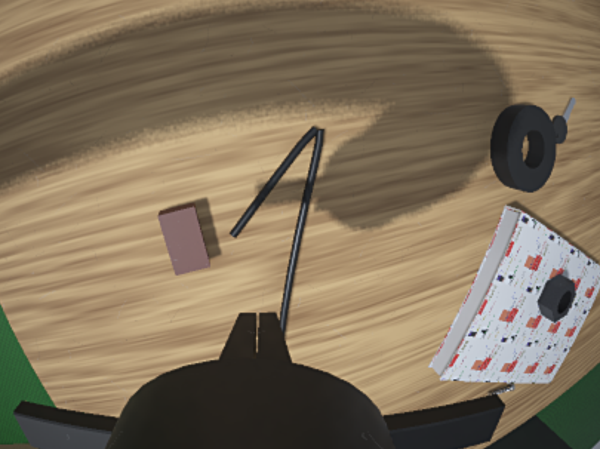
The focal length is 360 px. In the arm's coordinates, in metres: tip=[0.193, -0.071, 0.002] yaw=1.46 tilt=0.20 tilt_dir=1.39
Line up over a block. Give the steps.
Block: pixel (184, 239)
Going straight down, the gripper lands at: (231, 241)
Error right in the image ≈ -0.028 m
Error up in the image ≈ 0.008 m
Image right, in the arm's axes = (cos(yaw), sin(yaw)) = (cos(1.46), sin(1.46)) = (0.111, 0.994)
Image up, in the arm's axes = (-sin(yaw), cos(yaw)) = (-0.994, 0.111)
Move = error right × image right + error up × image up = -0.028 × (0.111, 0.994) + 0.008 × (-0.994, 0.111) = (-0.011, -0.027) m
New position = tip + move = (0.193, -0.071) + (-0.011, -0.027) = (0.182, -0.098) m
Distance to move = √((-0.011)² + (-0.027)²) = 0.029 m
Lined up before moving (within 0.02 m)? 0.029 ≥ 0.02, so no
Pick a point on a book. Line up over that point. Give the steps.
Book: pixel (510, 308)
Going straight down, the gripper lands at: (231, 241)
Error right in the image ≈ 0.235 m
Error up in the image ≈ -0.081 m
Image right, in the arm's axes = (cos(yaw), sin(yaw)) = (cos(1.46), sin(1.46)) = (0.111, 0.994)
Image up, in the arm's axes = (-sin(yaw), cos(yaw)) = (-0.994, 0.111)
Move = error right × image right + error up × image up = 0.235 × (0.111, 0.994) + (-0.081) × (-0.994, 0.111) = (0.107, 0.225) m
New position = tip + move = (0.193, -0.071) + (0.107, 0.225) = (0.300, 0.154) m
Distance to move = √(0.107² + 0.225²) = 0.249 m
Lined up before moving (within 0.02 m)? 0.249 ≥ 0.02, so no
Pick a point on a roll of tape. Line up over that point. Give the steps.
Roll of tape: pixel (511, 147)
Going straight down, the gripper lands at: (231, 241)
Error right in the image ≈ 0.207 m
Error up in the image ≈ 0.058 m
Image right, in the arm's axes = (cos(yaw), sin(yaw)) = (cos(1.46), sin(1.46)) = (0.111, 0.994)
Image up, in the arm's axes = (-sin(yaw), cos(yaw)) = (-0.994, 0.111)
Move = error right × image right + error up × image up = 0.207 × (0.111, 0.994) + 0.058 × (-0.994, 0.111) = (-0.035, 0.212) m
New position = tip + move = (0.193, -0.071) + (-0.035, 0.212) = (0.158, 0.141) m
Distance to move = √((-0.035)² + 0.212²) = 0.215 m
Lined up before moving (within 0.02 m)? 0.215 ≥ 0.02, so no
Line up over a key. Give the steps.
Key: pixel (562, 122)
Going straight down, the gripper lands at: (231, 241)
Error right in the image ≈ 0.303 m
Error up in the image ≈ 0.085 m
Image right, in the arm's axes = (cos(yaw), sin(yaw)) = (cos(1.46), sin(1.46)) = (0.111, 0.994)
Image up, in the arm's axes = (-sin(yaw), cos(yaw)) = (-0.994, 0.111)
Move = error right × image right + error up × image up = 0.303 × (0.111, 0.994) + 0.085 × (-0.994, 0.111) = (-0.051, 0.311) m
New position = tip + move = (0.193, -0.071) + (-0.051, 0.311) = (0.142, 0.240) m
Distance to move = √((-0.051)² + 0.311²) = 0.315 m
Lined up before moving (within 0.02 m)? 0.315 ≥ 0.02, so no
